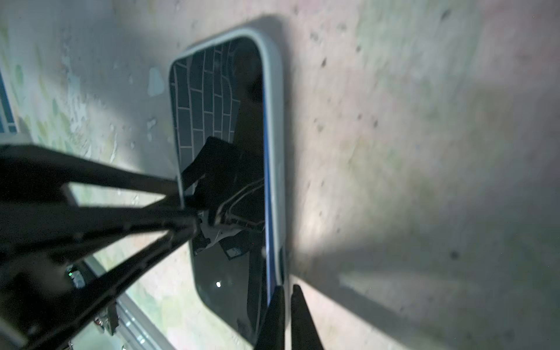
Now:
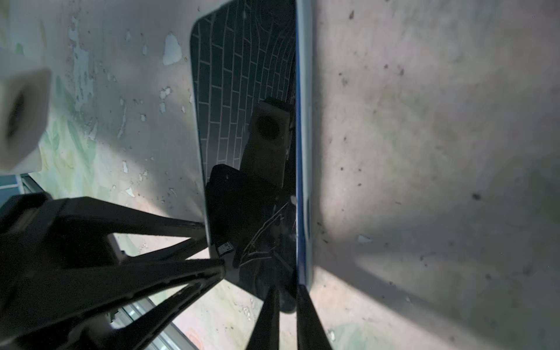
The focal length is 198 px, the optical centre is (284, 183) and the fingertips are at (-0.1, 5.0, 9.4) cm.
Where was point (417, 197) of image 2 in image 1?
[395, 248]
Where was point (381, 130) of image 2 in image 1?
[358, 179]
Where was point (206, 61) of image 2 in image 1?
[184, 105]
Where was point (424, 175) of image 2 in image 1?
[402, 228]
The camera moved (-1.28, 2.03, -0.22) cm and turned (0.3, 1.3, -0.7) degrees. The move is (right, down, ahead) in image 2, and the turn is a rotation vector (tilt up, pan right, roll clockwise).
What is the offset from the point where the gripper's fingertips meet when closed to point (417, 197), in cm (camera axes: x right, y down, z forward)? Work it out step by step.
In image 1: (395, 248)
Lens distortion: small
Without the rotation = (395, 248) rotated by (-0.3, -1.3, 0.7) degrees = (389, 250)
Disparity in y = 250 - 197 = 53 px
Pixels from centre = 250 - 183 = 67 px
Depth = (focal length * move down - pixels from centre * move ahead) / disparity = (198 * 2.03 - 67 * (-0.22)) / 53 = (401.94 - (-14.74)) / 53 = 416.68 / 53 = 7.9 cm
Right of the camera = (x - centre x) * depth / focal length = (417 - 284) * 7.9 / 198 = 5.3 cm
Down from the camera = (y - centre y) * depth / focal length = (197 - 183) * 7.9 / 198 = 0.6 cm
Offset = (right, down, depth) - fingertips = (5.3, 0.6, 7.9) - (-0.1, 5.0, 9.4) = (5.4, -4.4, -1.5) cm
Between the fingers? no
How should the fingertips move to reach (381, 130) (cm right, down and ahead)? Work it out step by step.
In image 1: (358, 179)
Lens distortion: small
Without the rotation = (358, 179) rotated by (-0.3, -1.3, 0.7) degrees = (353, 181)
Disparity in y = 181 - 130 = 51 px
Pixels from centre = 181 - 183 = -2 px
Depth = (focal length * move down - pixels from centre * move ahead) / disparity = (198 * 2.03 - (-2) * (-0.22)) / 51 = (401.94 - 0.44) / 51 = 401.5 / 51 = 7.9 cm
Right of the camera = (x - centre x) * depth / focal length = (381 - 284) * 7.9 / 198 = 3.9 cm
Down from the camera = (y - centre y) * depth / focal length = (130 - 183) * 7.9 / 198 = -2.1 cm
Offset = (right, down, depth) - fingertips = (3.9, -2.1, 7.9) - (-0.1, 5.0, 9.4) = (4.0, -7.1, -1.5) cm
Between the fingers? no
